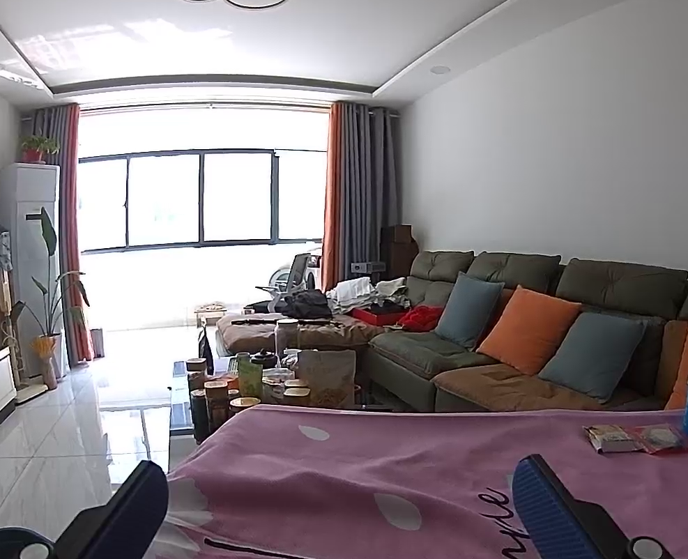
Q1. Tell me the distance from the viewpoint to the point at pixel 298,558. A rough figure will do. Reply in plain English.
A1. I'd say 22 cm.

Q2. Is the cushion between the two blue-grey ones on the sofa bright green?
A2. No, the cushion between the two blue-grey ones is orange.

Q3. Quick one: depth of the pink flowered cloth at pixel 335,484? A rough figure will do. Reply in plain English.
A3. 29 cm or so.

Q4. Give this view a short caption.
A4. Sunlit living room with a cluttered coffee table

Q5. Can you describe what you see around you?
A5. I'm looking into a bright living room with a wide window, long curtains and a shiny tiled floor. A dark sofa with cushions runs along the right side, with clothes piled at its far end, and a low table in the middle is crowded with jars and packets. Closest to me is a surface covered with a pinkish-purple patterned cloth, with a couple of small packets on its right side.

